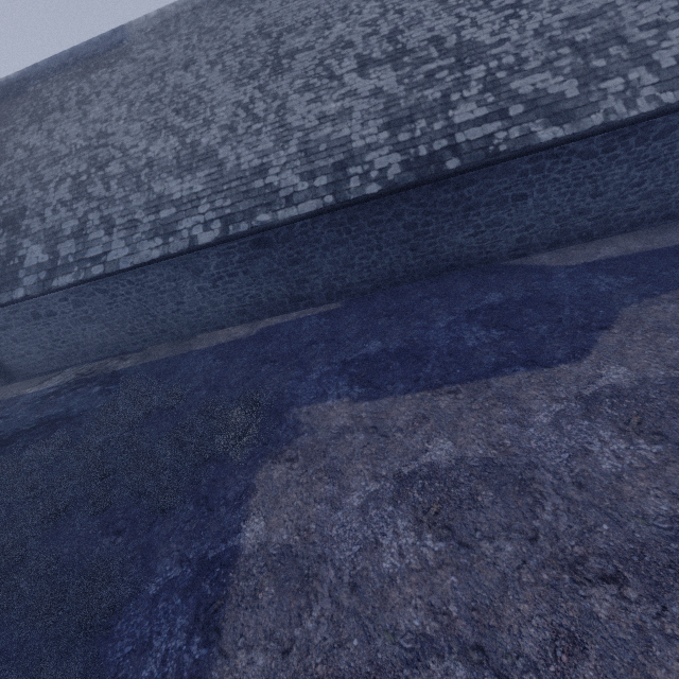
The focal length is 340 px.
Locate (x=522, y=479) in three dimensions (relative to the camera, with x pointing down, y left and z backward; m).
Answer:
(2.02, -2.64, -4.91)

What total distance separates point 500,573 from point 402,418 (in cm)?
275

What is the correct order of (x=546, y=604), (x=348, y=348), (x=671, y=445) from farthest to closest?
1. (x=348, y=348)
2. (x=671, y=445)
3. (x=546, y=604)

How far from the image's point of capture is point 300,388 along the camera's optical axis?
7891 mm

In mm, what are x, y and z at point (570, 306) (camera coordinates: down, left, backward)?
(-744, -5135, -7555)

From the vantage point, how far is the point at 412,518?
16.1 feet

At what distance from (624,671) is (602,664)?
0.57 feet

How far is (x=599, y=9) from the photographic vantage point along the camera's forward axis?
27.3ft

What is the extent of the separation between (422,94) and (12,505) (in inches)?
531

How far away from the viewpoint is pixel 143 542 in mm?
5824

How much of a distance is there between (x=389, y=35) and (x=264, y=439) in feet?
37.0

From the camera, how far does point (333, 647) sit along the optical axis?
399 centimetres

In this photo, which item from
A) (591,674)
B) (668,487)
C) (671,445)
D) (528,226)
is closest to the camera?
(591,674)

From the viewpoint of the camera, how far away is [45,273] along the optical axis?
10.8 metres

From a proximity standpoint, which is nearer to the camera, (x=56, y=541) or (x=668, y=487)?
(x=668, y=487)

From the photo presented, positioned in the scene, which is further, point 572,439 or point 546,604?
point 572,439

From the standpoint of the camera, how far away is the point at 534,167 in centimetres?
839

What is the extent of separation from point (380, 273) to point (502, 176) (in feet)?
12.9

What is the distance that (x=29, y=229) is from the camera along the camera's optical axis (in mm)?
11234

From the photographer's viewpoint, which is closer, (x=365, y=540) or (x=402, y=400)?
(x=365, y=540)

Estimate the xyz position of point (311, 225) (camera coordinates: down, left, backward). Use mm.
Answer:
(-3155, 778, -9391)

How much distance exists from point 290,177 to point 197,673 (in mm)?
9993

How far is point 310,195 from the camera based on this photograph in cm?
910
